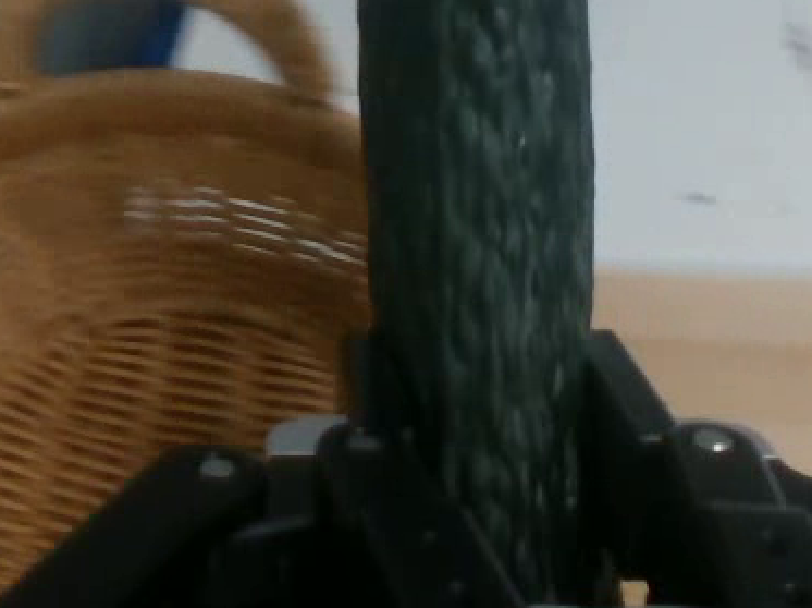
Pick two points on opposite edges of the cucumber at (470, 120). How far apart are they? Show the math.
True span ≈ 2.7 cm
Edges: (364, 123), (591, 117)
Span in the image = √((591 − 364)² + (123 − 117)²) = 227 px
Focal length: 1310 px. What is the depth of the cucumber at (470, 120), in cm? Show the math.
Depth = focal length × true span ÷ span in the image = 1310 × 2.7 ÷ 227 = 15.6 cm
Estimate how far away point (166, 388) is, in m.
0.38
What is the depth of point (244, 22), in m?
0.34
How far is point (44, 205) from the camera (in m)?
0.38
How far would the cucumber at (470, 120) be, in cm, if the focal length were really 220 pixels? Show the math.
Depth = focal length × true span ÷ span in the image = 220 × 2.7 ÷ 227 = 2.6 cm
